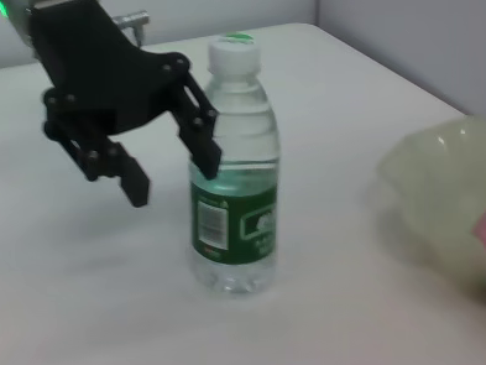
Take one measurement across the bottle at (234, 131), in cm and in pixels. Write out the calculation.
Physical size ≈ 17.6 cm
Endpoints: (234, 34), (234, 293)
Size in the image = 293 - 34 = 259 px
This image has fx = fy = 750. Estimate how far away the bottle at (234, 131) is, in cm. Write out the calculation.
Distance from the camera = focal length * physical size / size in the image = 750 * 17.6 / 259 = 51.0 cm
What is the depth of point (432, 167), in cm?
60.5
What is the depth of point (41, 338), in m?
0.481
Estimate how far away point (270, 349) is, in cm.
46.1
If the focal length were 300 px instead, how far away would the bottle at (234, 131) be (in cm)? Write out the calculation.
Distance from the camera = focal length * physical size / size in the image = 300 * 17.6 / 259 = 20.4 cm
